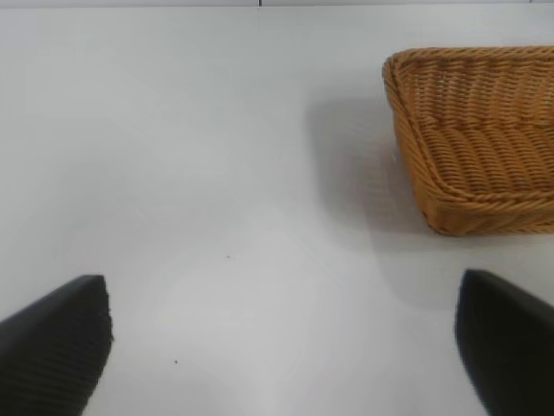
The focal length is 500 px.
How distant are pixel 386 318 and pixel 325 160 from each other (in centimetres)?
17.5

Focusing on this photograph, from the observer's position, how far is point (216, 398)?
0.354 m

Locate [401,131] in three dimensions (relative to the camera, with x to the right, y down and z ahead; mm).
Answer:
(109, -67, 431)

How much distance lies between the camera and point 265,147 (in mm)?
509

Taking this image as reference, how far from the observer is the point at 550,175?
47.6 centimetres

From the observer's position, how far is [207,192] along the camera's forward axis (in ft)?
1.543

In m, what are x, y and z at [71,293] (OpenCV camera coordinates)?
(-0.043, 0.018, 0.107)

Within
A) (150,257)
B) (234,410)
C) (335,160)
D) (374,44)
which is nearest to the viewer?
(234,410)

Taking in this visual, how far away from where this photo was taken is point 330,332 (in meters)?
0.386

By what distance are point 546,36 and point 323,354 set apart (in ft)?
1.775

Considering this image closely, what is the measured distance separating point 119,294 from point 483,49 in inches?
15.86

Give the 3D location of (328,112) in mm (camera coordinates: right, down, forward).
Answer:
(57, -105, 545)

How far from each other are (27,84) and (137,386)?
1.233 feet

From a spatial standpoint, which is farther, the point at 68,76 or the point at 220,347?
the point at 68,76

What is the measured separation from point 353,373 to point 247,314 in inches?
3.64

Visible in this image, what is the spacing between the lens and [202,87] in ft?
1.851

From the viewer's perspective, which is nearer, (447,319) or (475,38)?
(447,319)

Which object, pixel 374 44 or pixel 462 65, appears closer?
pixel 462 65

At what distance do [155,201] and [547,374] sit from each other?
1.343 ft

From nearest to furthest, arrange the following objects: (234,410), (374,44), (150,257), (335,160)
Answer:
(234,410) → (150,257) → (335,160) → (374,44)

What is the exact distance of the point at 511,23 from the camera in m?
0.666

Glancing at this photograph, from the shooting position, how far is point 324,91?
56.7 cm

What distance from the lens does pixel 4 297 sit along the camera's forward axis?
1.307 feet
